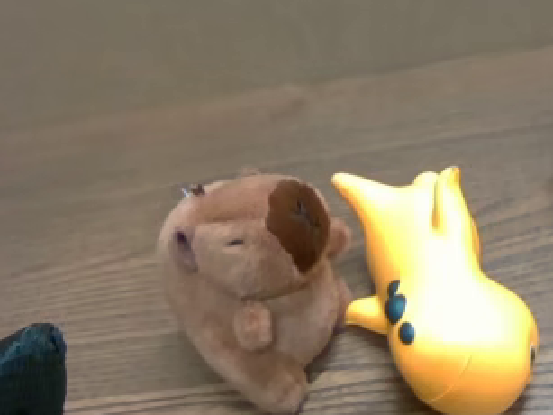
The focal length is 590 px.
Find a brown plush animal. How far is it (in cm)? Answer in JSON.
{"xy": [251, 242], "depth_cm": 24.7}
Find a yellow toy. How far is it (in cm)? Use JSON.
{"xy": [454, 320], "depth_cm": 23.9}
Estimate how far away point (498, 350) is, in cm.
23.4
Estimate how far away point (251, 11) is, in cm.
57.6
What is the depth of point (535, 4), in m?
0.586
